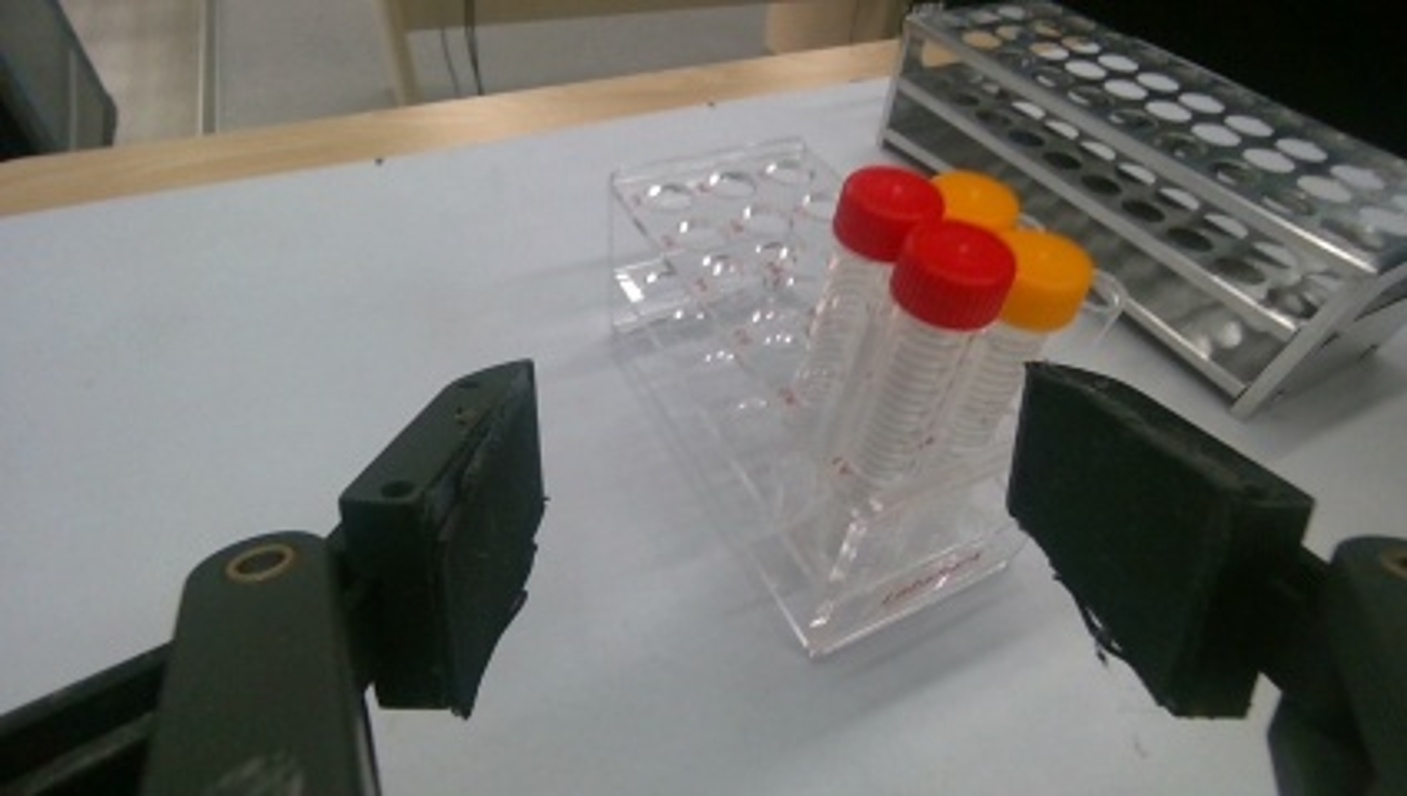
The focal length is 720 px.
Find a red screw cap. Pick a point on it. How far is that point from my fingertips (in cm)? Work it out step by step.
Where the fingertips would meet: at (767, 411), depth ≈ 11.2 cm
Red screw cap: at (890, 200), depth ≈ 14.1 cm
Forward = object depth − fingertip depth = 14.1 − 11.2 = 2.9 cm
Right of the fingertips ≈ 2.7 cm
Down from the fingertips ≈ -4.1 cm
Distance = √(forward² + right² + down²) = √(2.9² + 2.7² + (-4.1)²) = 5.7 cm
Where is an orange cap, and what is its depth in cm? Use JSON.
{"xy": [1043, 300], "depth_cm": 13.7}
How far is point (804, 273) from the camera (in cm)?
21.9
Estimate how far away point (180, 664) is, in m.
0.052
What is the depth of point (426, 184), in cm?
36.6
